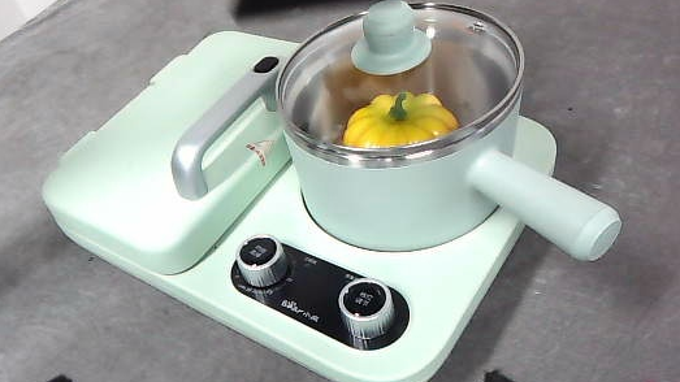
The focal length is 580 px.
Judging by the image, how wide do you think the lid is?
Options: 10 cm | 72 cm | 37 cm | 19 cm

10 cm

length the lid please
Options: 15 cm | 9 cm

15 cm

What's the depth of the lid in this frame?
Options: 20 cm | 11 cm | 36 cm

36 cm

